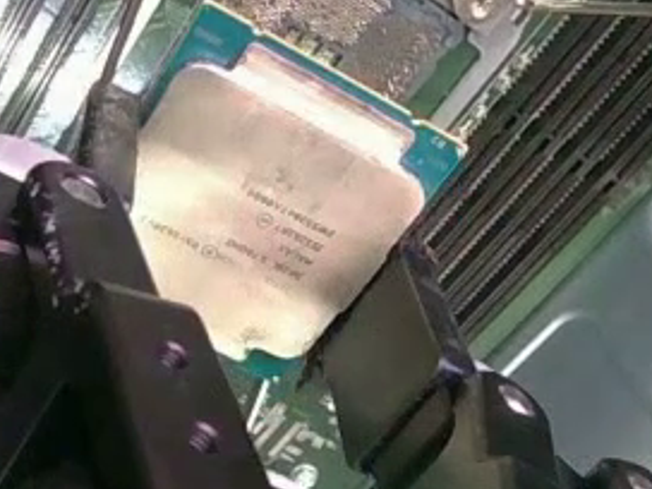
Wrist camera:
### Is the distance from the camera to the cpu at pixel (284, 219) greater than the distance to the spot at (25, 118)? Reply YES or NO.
NO.

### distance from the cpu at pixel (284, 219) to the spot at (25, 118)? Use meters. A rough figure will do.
Approximately 0.09 meters.

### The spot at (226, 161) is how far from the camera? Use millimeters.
Approximately 136 millimeters.

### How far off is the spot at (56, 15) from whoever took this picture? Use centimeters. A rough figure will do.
Approximately 20 centimeters.

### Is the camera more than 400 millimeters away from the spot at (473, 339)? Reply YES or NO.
NO.

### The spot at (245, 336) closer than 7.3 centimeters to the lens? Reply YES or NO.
NO.

